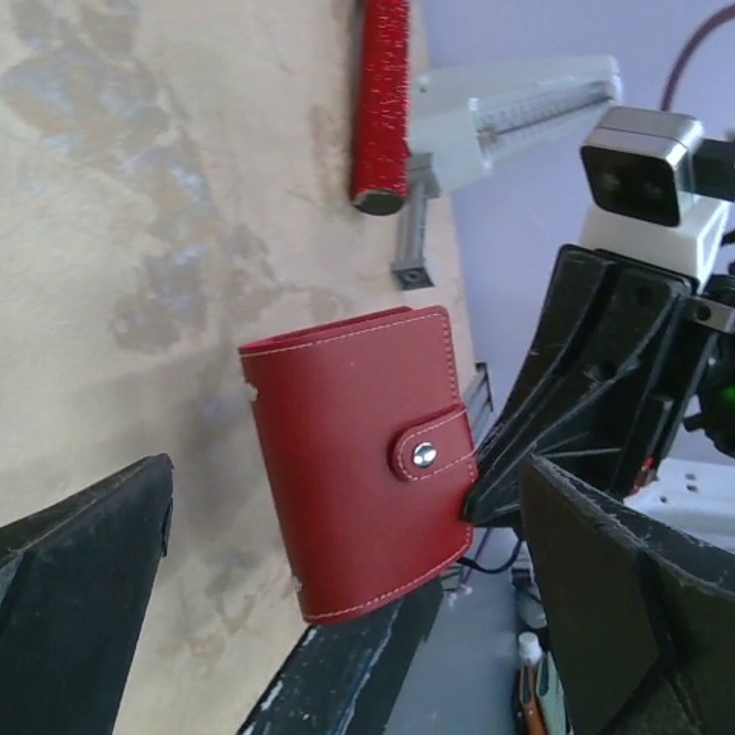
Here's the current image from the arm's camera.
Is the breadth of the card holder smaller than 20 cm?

Yes.

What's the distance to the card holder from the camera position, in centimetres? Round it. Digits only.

21

